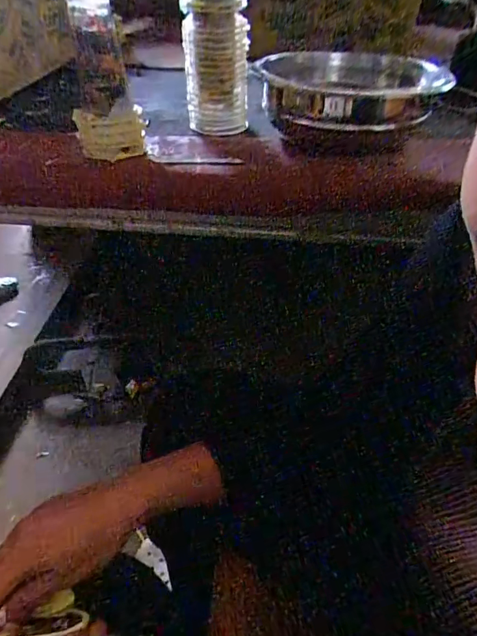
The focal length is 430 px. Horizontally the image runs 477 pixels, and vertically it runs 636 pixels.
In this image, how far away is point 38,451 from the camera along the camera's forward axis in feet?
3.157

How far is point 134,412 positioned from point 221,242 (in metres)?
0.635

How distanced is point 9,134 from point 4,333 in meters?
0.839

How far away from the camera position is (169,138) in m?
0.526

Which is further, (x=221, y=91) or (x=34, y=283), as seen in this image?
(x=34, y=283)

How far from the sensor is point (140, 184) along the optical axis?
481 millimetres

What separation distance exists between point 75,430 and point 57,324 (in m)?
0.258

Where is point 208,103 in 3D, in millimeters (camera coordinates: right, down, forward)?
(-37, -266, 530)

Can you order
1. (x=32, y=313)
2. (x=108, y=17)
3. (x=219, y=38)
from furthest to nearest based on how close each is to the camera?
(x=32, y=313)
(x=219, y=38)
(x=108, y=17)

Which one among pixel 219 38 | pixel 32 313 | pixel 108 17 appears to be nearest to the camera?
pixel 108 17

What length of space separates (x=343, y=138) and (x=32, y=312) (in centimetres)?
115.5

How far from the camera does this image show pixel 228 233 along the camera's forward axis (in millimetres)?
530

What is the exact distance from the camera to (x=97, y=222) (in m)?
0.535

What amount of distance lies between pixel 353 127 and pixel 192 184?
0.601 feet

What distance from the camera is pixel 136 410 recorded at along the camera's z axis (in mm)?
1036

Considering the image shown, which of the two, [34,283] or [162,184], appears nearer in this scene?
[162,184]

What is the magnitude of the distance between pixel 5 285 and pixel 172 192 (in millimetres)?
1089

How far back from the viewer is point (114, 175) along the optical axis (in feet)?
1.581

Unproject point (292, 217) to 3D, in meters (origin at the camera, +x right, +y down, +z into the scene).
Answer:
(0.065, -0.122, 0.519)

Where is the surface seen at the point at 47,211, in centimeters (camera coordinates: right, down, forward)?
(-23.8, -13.3, 53.0)

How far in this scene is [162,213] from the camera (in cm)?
51.4

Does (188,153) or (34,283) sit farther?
(34,283)

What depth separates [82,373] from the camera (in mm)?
1089
